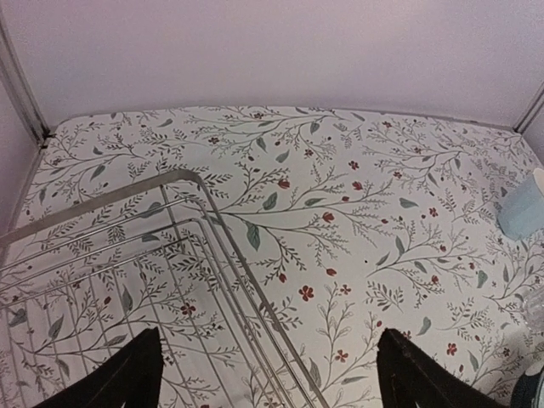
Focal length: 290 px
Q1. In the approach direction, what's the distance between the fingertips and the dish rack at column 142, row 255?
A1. approx. 187 mm

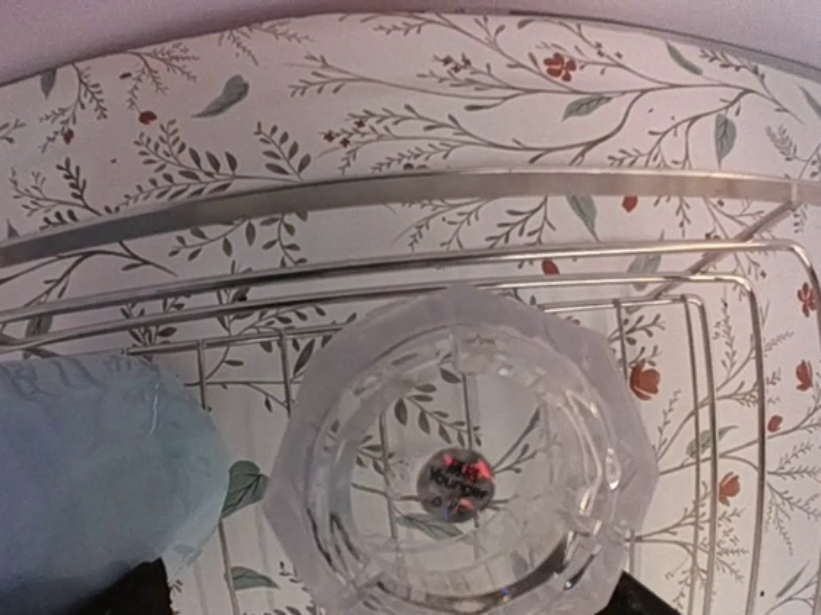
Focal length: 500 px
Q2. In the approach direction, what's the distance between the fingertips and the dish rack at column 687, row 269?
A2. approx. 126 mm

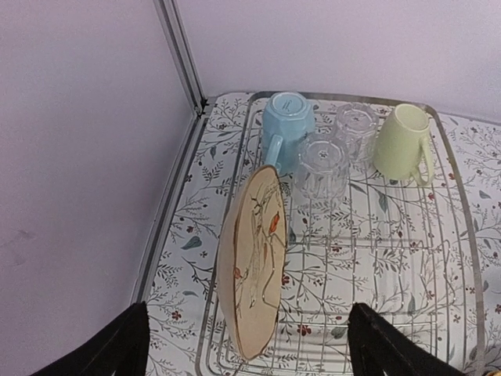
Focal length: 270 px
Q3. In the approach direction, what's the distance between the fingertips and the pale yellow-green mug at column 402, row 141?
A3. approx. 258 mm

